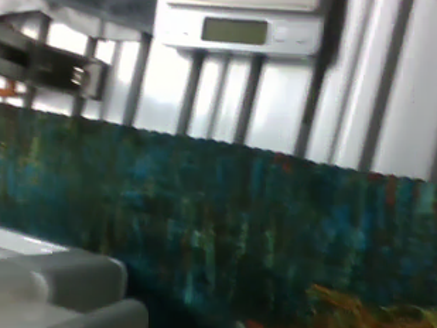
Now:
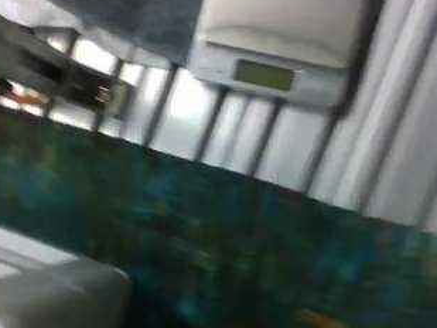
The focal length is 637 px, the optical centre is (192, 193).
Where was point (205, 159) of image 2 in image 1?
[190, 131]
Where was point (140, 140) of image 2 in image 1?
[121, 120]
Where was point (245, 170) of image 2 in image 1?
[232, 138]
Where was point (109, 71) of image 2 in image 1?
[83, 51]
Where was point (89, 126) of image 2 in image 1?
[70, 111]
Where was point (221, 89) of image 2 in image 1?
[196, 55]
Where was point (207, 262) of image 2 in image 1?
[202, 242]
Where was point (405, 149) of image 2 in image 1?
[407, 92]
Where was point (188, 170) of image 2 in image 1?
[172, 145]
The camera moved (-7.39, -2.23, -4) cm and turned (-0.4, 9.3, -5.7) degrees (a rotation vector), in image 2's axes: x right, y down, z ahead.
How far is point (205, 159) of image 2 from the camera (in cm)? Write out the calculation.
Match in image 1: (190, 131)
Lens distortion: small
With the camera's turn undone = (190, 131) rotated by (0.4, -9.3, 5.7) degrees = (92, 121)
Shift in x = 92 − 205 = -113 px
Pixels from centre = 92 − 192 = -100 px
Depth = (focal length × move right − pixels from centre × move ahead) / shift = (637 × (-7.39) − (-100) × (-4)) / (-113) = (-4707.43 − 400) / (-113) = -5107.43 / (-113) = 45.2 cm
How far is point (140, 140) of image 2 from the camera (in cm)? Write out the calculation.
Match in image 1: (121, 120)
Lens distortion: small
With the camera's turn undone = (121, 120) rotated by (0.4, -9.3, 5.7) degrees = (22, 101)
Shift in x = 22 − 140 = -118 px
Pixels from centre = 22 − 192 = -170 px
Depth = (focal length × move right − pixels from centre × move ahead) / shift = (637 × (-7.39) − (-170) × (-4)) / (-118) = (-4707.43 − 680) / (-118) = -5387.43 / (-118) = 45.7 cm
